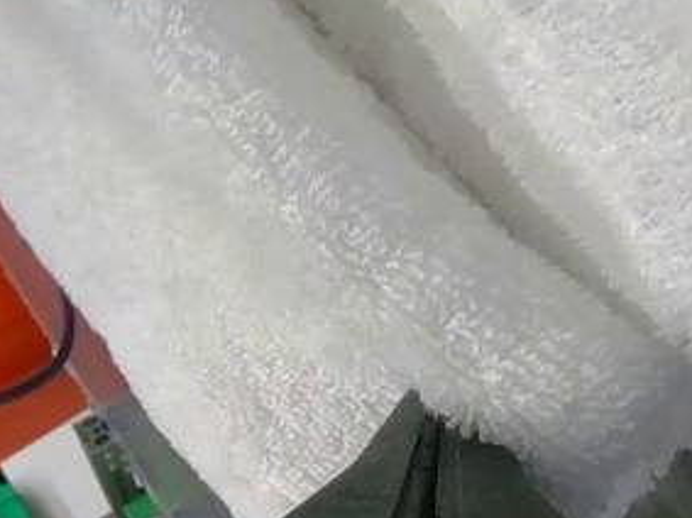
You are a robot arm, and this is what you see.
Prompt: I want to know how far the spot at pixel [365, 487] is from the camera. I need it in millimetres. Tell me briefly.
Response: The spot at pixel [365, 487] is at a depth of 100 millimetres.

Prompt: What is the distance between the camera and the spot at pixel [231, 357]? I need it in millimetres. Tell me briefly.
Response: The estimated depth of the spot at pixel [231, 357] from the camera is 169 millimetres.

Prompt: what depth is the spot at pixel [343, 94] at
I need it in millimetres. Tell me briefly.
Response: The estimated depth of the spot at pixel [343, 94] from the camera is 134 millimetres.

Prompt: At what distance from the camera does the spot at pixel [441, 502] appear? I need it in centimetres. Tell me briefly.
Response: Relative to the camera, the spot at pixel [441, 502] sits at a depth of 9.6 centimetres.

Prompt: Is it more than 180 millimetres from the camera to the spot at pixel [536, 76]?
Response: no

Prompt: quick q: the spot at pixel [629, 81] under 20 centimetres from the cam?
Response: yes

